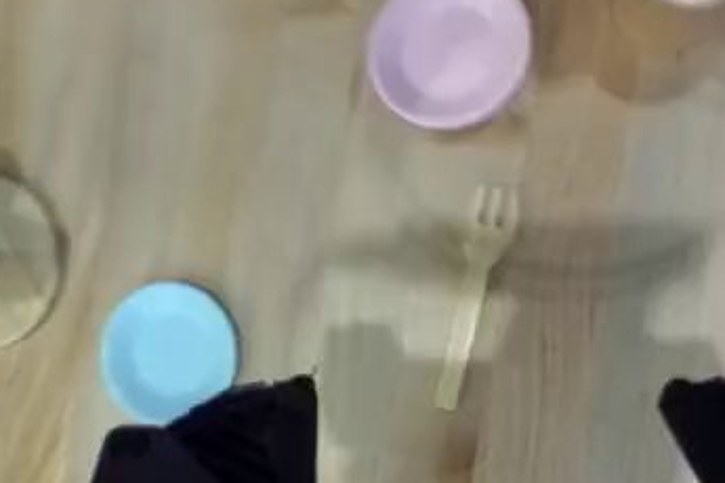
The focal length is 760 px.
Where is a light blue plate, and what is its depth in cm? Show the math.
Pixel: (167, 341)
Edge pixels: (106, 383), (226, 314)
Size in the image = sqrt((226 - 106)^2 + (383 - 314)^2) = 138 px
Actual size ≈ 8.0 cm
Depth = focal length * actual size / size in the image = 760 * 8.0 / 138 = 44.1 cm
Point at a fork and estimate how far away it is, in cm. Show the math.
Pixel: (494, 208)
Edge pixels: (455, 408), (499, 187)
Size in the image = sqrt((499 - 455)^2 + (408 - 187)^2) = 225 px
Actual size ≈ 11.2 cm
Depth = focal length * actual size / size in the image = 760 * 11.2 / 225 = 37.8 cm
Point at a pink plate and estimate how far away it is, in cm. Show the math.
Pixel: (446, 59)
Edge pixels: (368, 48), (530, 48)
Size in the image = 530 - 368 = 162 px
Actual size ≈ 7.9 cm
Depth = focal length * actual size / size in the image = 760 * 7.9 / 162 = 37.1 cm
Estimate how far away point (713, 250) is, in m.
0.357
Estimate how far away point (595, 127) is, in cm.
37.0
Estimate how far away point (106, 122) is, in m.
0.438
